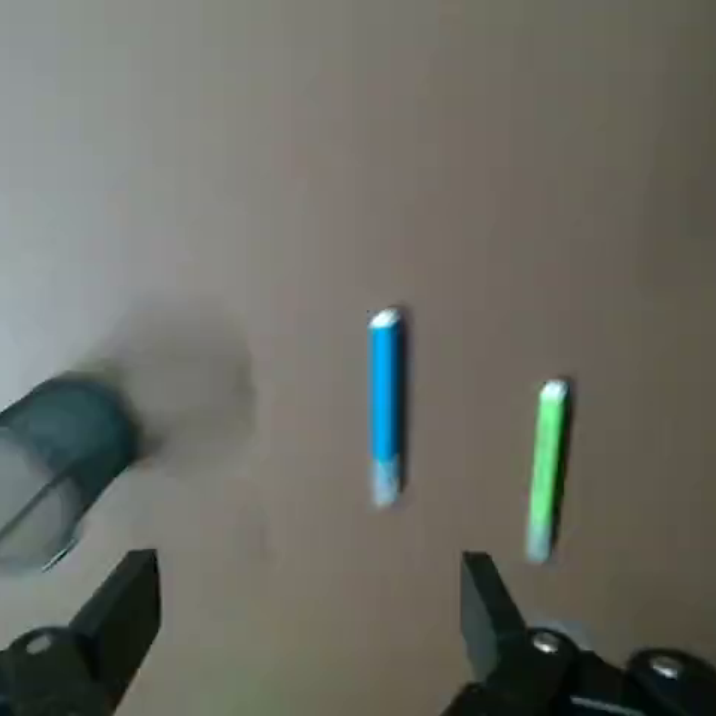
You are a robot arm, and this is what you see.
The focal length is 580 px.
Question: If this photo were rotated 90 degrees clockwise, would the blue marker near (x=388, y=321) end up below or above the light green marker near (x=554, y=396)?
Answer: above

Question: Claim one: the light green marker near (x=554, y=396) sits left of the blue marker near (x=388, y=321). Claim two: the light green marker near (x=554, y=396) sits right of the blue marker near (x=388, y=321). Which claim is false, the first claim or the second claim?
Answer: the first claim

